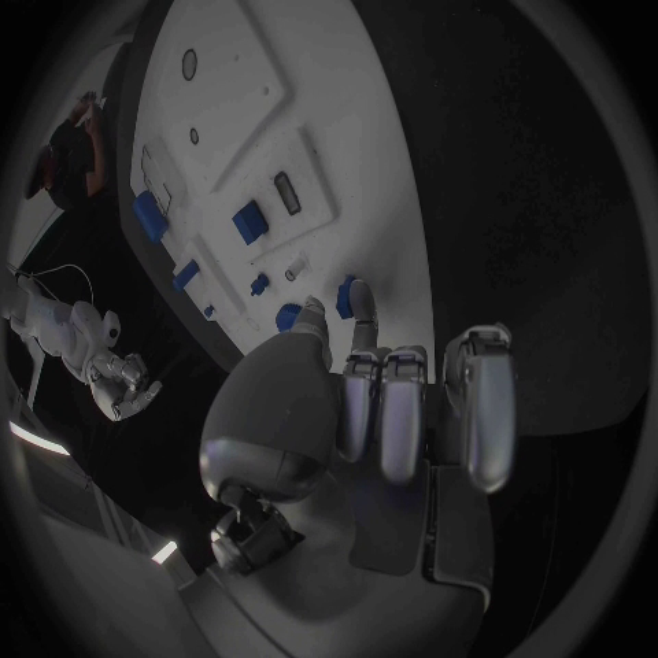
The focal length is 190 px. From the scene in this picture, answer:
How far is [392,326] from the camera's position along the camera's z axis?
160mm

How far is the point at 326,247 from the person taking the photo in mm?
138

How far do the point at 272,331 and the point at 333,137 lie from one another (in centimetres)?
21.9

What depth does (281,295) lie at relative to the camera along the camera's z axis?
20.0cm

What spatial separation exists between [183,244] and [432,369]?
0.36 meters

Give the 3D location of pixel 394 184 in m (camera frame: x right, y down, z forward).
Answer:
(0.035, -0.066, 0.090)

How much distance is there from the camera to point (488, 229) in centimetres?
8.3

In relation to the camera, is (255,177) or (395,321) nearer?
(255,177)

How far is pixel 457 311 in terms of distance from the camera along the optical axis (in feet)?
0.41

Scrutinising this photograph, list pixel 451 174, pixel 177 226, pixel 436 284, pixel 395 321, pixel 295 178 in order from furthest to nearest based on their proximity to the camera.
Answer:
1. pixel 177 226
2. pixel 395 321
3. pixel 436 284
4. pixel 295 178
5. pixel 451 174

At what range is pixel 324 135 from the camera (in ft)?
0.28

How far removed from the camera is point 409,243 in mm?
108

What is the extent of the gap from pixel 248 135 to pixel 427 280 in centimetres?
14.5

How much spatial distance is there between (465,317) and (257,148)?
187mm

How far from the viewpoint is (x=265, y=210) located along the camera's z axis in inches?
4.93

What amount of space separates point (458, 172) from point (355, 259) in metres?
0.08

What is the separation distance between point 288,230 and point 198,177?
120 mm

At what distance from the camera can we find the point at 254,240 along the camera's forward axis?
4.97 inches

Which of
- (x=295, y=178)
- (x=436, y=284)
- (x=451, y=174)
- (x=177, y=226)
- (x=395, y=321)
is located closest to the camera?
(x=451, y=174)

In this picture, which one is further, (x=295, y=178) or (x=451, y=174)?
(x=295, y=178)

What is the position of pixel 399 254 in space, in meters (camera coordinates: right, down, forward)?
(0.045, -0.041, 0.116)

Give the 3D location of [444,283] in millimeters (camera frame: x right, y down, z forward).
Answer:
(81, -27, 118)

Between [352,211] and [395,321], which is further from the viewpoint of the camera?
[395,321]
